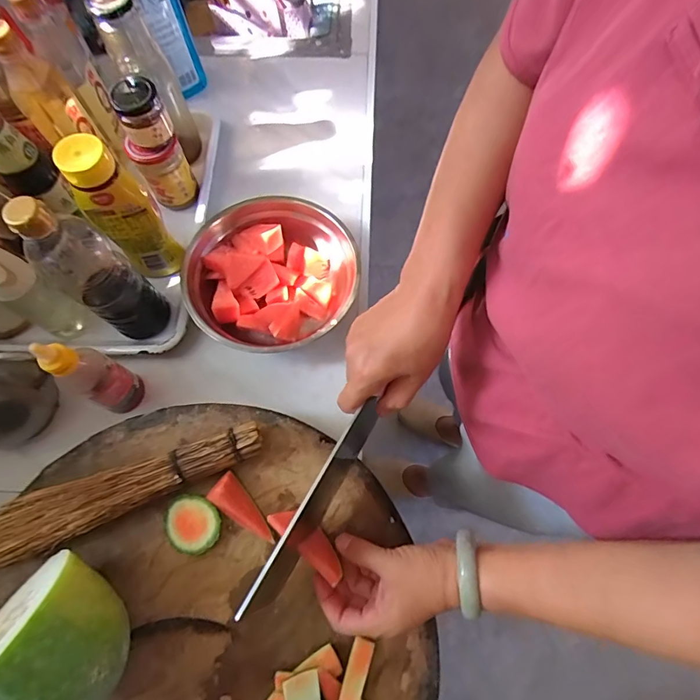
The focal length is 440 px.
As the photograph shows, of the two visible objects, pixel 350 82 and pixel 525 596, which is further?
pixel 350 82

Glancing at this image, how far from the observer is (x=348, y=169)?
2.362 ft

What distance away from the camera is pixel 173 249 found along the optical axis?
62.9cm

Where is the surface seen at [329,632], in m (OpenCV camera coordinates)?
(-0.020, 0.273, 0.429)

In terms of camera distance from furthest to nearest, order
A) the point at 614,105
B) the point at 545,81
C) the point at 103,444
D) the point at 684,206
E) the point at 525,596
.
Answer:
1. the point at 103,444
2. the point at 525,596
3. the point at 545,81
4. the point at 614,105
5. the point at 684,206

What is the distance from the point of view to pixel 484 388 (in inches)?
15.52

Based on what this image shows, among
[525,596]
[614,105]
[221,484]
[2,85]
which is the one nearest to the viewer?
[614,105]

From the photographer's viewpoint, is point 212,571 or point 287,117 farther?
point 287,117

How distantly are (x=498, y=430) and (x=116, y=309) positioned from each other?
1.509 ft

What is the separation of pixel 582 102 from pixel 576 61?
0.104 feet

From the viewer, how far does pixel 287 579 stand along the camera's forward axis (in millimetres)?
444

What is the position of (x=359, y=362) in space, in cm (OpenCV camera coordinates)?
(0.8, 1.0, 35.9)

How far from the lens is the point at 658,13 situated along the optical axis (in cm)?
19.2

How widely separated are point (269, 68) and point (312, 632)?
2.831 feet

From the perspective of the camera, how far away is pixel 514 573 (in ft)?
1.14

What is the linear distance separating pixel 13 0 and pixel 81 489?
1.825 ft

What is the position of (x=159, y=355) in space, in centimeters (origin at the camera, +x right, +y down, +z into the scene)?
(-25.9, 0.7, 60.7)

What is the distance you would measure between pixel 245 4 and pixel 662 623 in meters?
0.99

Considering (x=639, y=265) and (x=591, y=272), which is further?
(x=591, y=272)

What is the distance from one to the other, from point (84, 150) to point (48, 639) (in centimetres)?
44.7

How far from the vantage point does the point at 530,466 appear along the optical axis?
1.274 feet

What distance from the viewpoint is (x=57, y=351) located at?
46.1cm

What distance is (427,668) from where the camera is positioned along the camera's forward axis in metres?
0.41
